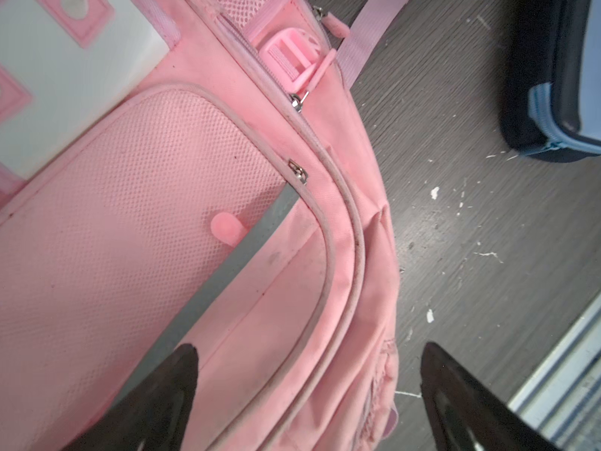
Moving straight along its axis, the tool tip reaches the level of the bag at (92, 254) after 0.05 m.
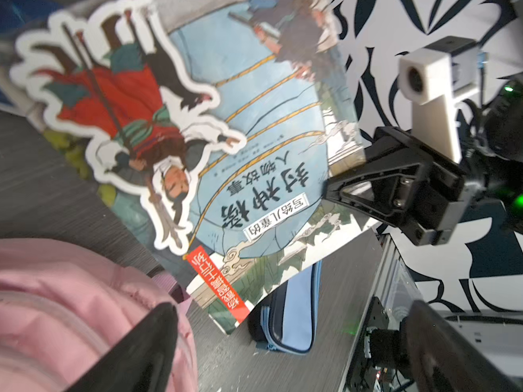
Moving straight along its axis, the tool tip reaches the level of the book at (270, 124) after 0.11 m.
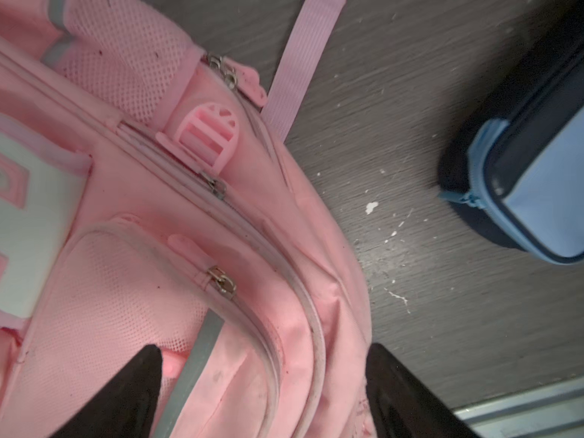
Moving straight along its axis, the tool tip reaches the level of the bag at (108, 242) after 0.05 m.
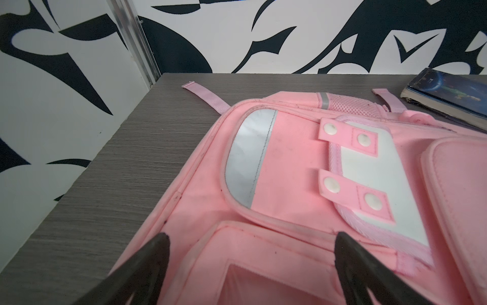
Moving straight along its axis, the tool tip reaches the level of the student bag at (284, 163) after 0.08 m.
